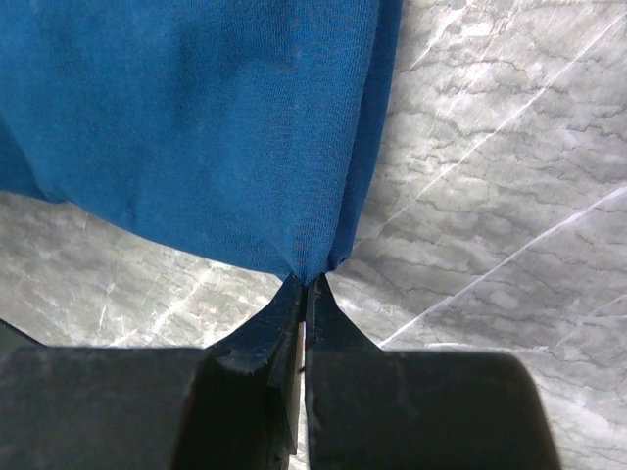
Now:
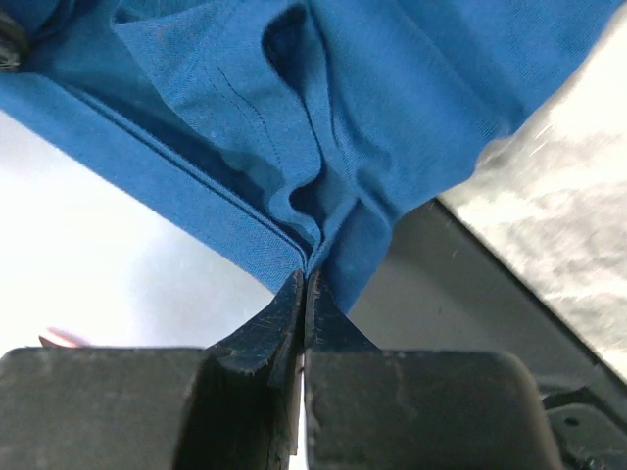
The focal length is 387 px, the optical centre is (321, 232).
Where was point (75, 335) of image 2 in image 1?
out of view
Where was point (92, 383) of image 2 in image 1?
on the gripper
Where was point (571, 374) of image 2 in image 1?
out of view
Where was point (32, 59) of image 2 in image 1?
out of view
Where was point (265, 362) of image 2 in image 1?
on the gripper
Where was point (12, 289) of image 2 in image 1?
out of view
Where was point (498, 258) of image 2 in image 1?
out of view
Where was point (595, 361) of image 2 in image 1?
out of view
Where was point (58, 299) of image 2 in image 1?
out of view
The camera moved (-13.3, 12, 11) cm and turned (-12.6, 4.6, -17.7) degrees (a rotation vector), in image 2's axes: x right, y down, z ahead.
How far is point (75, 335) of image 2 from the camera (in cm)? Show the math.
Match in image 1: out of view, so can't triangulate
Depth by eye ≈ 39.7 cm
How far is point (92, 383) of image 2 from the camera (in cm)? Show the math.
Match in image 1: it moves with the camera, so can't triangulate
Depth by eye ≈ 3.2 cm
